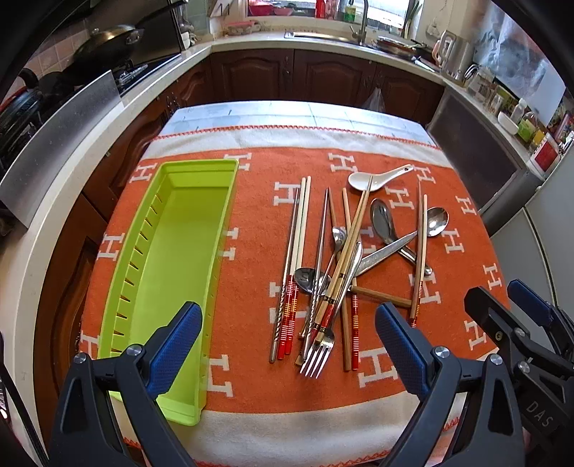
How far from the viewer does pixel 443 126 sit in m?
0.737

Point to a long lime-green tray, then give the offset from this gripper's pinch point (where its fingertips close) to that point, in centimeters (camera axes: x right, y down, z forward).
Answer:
[179, 252], offset (-12.9, -2.5, 11.8)

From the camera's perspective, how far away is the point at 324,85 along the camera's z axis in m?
0.787

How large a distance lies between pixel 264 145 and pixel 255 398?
0.367 m

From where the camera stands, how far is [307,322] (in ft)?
0.694

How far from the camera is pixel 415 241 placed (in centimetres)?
27.4

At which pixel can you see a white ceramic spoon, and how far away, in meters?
(377,179), 0.317 meters

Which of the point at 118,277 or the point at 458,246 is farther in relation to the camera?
the point at 458,246

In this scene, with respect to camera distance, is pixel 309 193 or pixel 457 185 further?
pixel 457 185

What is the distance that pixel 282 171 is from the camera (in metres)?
0.324

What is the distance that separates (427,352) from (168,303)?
242 millimetres

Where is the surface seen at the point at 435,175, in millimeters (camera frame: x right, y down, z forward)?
(303, -138, 355)

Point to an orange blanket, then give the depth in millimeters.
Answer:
(258, 388), 182 millimeters

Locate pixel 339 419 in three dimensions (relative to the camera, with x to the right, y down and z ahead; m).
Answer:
(0.054, 0.176, 0.166)

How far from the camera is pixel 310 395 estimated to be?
0.591ft

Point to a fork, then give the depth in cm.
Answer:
[319,354], 19.6 cm

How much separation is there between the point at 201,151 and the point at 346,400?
0.419 m

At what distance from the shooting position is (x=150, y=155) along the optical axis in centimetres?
34.0

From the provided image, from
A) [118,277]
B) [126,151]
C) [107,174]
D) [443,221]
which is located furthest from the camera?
[126,151]

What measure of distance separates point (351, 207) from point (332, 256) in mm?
85

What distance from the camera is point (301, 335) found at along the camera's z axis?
20.7 cm
